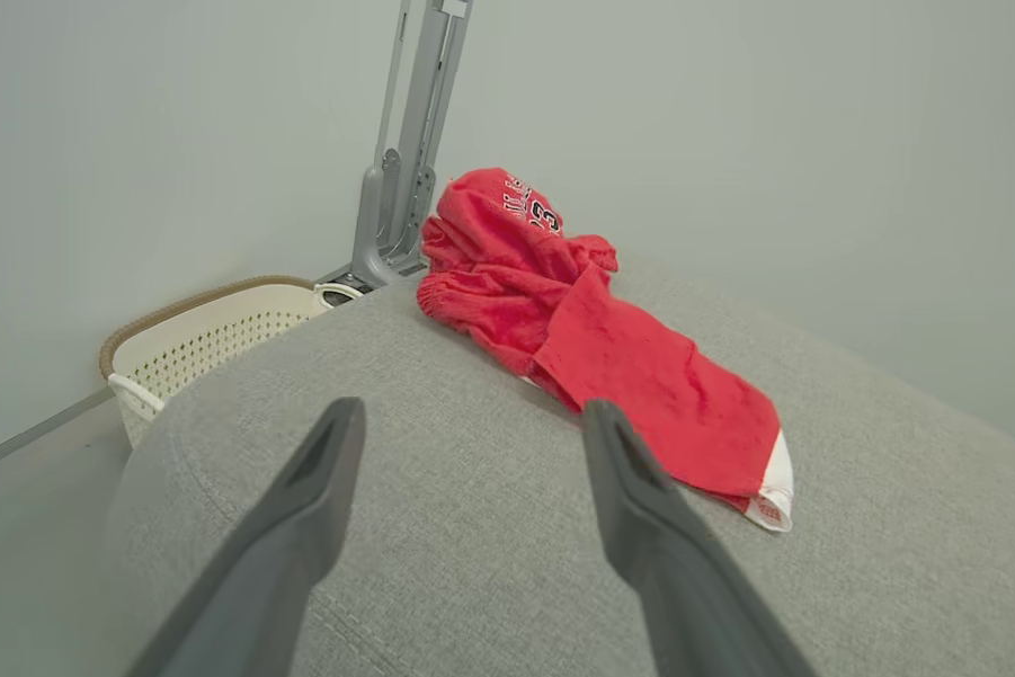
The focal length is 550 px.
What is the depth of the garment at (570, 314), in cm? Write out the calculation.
True size ~ 25.8 cm
Endpoints: (430, 218), (790, 464)
Size in pixels = sqrt((790 - 430)**2 + (464 - 218)**2) = 436 px
Distance = focal length * true size / size in pixels = 550 * 25.8 / 436 = 32.5 cm
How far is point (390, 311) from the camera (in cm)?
34.5
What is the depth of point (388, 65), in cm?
77.9
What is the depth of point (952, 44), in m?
0.579
